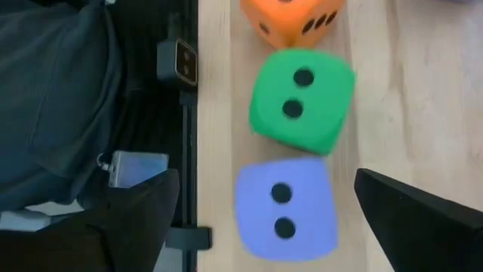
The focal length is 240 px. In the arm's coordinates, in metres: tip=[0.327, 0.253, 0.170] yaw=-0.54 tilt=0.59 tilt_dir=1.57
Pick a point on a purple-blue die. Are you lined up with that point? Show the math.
Purple-blue die: at (285, 208)
Spot straight below the gripper: (292, 175)
Error right in the image ≈ -0.005 m
Error up in the image ≈ -0.024 m
Image right, in the arm's axes = (cos(yaw), sin(yaw)) = (cos(-0.54), sin(-0.54)) = (0.858, -0.514)
Image up, in the arm's axes = (-sin(yaw), cos(yaw)) = (0.514, 0.858)
Move = error right * image right + error up * image up = -0.005 * (0.858, -0.514) + (-0.024) * (0.514, 0.858) = (-0.017, -0.018) m
Target = tip + move = (0.327, 0.253) + (-0.017, -0.018) = (0.310, 0.235) m
Length of the move = sqrt((-0.017)^2 + (-0.018)^2) = 0.025 m
Lined up (within 0.02 m)? 0.025 >= 0.02, so no
